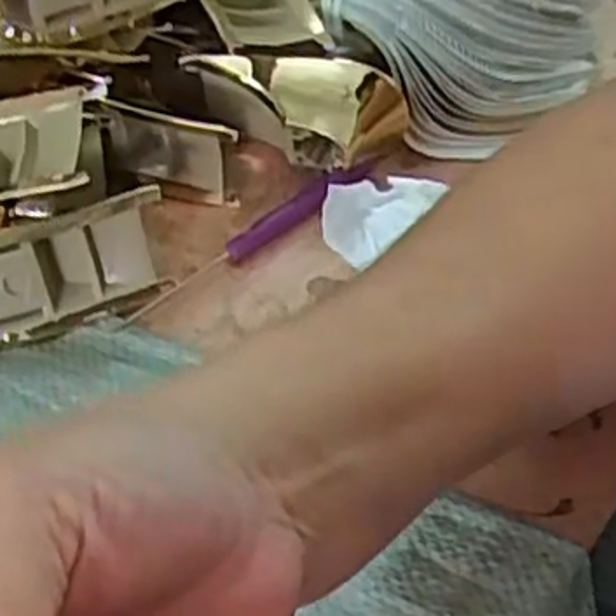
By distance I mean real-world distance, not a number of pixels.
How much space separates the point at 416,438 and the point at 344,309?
0.04m

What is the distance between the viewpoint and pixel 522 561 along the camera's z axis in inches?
13.13

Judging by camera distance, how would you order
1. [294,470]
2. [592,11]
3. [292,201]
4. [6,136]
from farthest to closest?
[592,11], [292,201], [6,136], [294,470]

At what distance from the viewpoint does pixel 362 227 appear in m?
0.41

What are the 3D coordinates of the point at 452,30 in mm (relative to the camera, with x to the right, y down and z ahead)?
(59, -113, 450)

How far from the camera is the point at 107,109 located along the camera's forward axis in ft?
1.42

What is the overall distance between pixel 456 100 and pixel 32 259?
0.19 meters

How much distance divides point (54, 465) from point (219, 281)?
245mm

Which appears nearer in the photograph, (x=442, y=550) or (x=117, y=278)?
(x=442, y=550)

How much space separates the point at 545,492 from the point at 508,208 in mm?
104

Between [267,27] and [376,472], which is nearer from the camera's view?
[376,472]

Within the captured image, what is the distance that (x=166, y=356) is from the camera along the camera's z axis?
15.52 inches

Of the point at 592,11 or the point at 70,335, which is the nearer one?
the point at 70,335

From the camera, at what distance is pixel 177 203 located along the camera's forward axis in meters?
0.45

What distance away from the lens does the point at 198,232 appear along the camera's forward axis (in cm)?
44.7

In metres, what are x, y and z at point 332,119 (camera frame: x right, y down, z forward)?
(0.009, -0.072, 0.421)

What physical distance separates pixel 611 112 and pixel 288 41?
155 millimetres

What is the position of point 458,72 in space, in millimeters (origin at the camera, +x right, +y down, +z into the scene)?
(62, -96, 450)

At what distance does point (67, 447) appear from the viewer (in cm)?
18.9

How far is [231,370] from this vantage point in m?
0.24

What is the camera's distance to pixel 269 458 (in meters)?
0.23

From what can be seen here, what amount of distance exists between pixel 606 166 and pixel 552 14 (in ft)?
0.60

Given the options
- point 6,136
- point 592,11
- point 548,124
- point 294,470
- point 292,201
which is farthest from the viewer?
point 592,11
